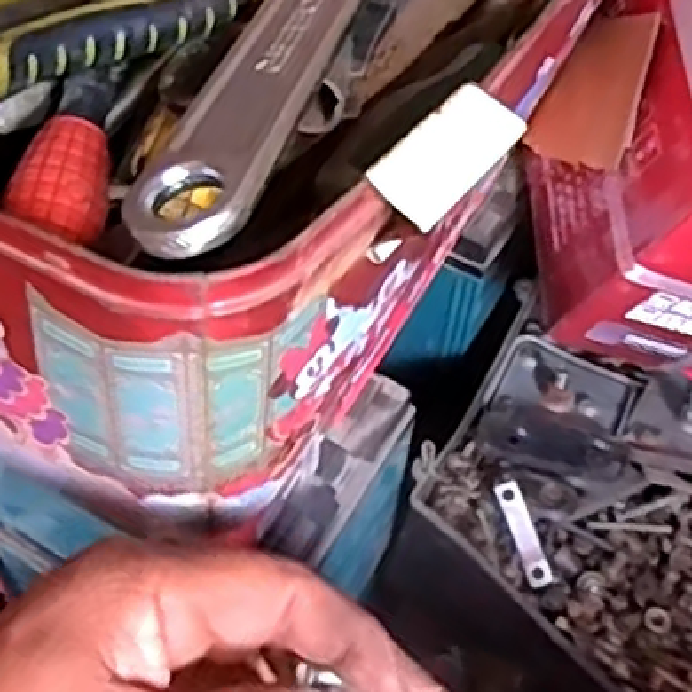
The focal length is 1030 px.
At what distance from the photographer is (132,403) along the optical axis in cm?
27.3

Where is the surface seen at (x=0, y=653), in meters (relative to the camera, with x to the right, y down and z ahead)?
(-0.084, 0.074, 0.256)

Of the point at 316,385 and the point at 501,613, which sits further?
the point at 501,613

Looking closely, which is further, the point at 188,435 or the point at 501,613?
the point at 501,613

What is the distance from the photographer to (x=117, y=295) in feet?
0.792

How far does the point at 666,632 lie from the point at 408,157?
41.7cm

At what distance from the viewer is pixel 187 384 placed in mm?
263

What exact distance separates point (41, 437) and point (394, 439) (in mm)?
238

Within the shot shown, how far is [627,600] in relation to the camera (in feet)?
1.967

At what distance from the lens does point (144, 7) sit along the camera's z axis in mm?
283

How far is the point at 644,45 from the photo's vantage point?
49.3 centimetres

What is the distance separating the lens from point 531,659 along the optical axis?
68.4 cm

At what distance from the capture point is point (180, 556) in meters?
0.282

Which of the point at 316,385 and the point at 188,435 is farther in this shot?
the point at 316,385

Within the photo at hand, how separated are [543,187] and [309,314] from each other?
1.087ft

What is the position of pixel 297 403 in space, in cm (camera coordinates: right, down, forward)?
(-1.5, 1.6, 30.4)

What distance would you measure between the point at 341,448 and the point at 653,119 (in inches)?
8.51

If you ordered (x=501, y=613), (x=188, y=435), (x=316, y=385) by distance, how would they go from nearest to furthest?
(x=188, y=435) → (x=316, y=385) → (x=501, y=613)

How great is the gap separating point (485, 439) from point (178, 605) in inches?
14.73

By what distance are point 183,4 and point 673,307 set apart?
0.310 metres

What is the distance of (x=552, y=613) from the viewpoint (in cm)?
57.5

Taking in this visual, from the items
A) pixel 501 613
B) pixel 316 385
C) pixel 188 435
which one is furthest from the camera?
pixel 501 613

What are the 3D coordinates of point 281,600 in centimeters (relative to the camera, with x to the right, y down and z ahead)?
(-1.8, 6.9, 28.9)
